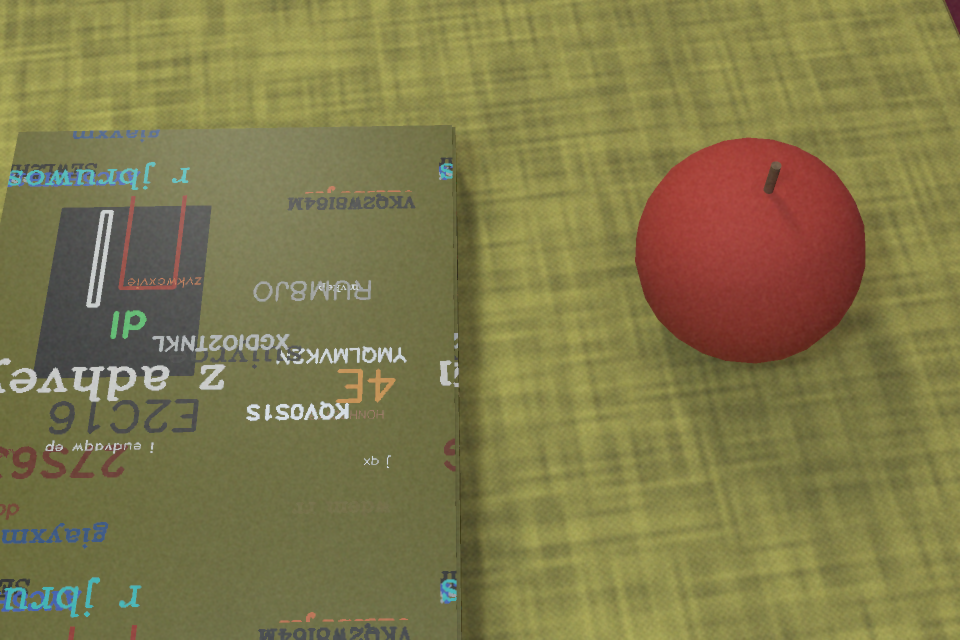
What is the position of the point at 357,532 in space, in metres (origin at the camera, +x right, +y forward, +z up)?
(-0.030, 0.318, -0.052)

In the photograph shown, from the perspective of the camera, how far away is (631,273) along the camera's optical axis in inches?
14.95

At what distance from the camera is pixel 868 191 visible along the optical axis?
39.4cm

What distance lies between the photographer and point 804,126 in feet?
1.335

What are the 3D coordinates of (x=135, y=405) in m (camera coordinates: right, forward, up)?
(-0.089, 0.336, -0.022)

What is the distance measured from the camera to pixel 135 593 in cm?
31.1

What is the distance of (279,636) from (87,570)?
50 mm

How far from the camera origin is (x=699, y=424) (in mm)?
355

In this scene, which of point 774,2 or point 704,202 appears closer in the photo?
point 704,202

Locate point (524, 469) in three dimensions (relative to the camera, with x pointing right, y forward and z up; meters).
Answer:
(0.012, 0.349, -0.040)

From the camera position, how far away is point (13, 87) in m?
0.416

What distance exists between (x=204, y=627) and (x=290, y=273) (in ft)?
0.327

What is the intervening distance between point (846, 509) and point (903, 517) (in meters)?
0.015

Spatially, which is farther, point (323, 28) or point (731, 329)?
point (323, 28)

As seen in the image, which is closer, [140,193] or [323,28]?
[140,193]

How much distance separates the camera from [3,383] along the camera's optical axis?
33.9cm

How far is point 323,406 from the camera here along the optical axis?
33.6 centimetres

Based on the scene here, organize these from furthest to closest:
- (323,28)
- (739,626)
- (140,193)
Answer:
1. (323,28)
2. (140,193)
3. (739,626)

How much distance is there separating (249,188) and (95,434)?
0.275 feet

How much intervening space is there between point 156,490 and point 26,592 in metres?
0.038

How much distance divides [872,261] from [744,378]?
0.057 m

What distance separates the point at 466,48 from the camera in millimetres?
423

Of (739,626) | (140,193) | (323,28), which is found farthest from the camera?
(323,28)
